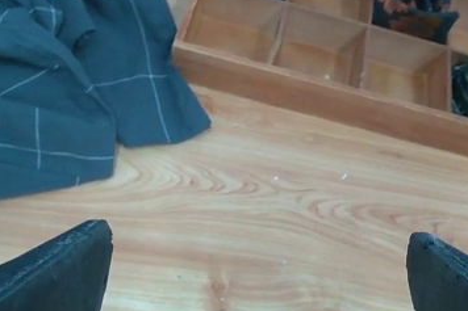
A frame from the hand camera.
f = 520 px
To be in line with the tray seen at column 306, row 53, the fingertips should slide 43 millimetres to the right.
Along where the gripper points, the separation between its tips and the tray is 357 millimetres.
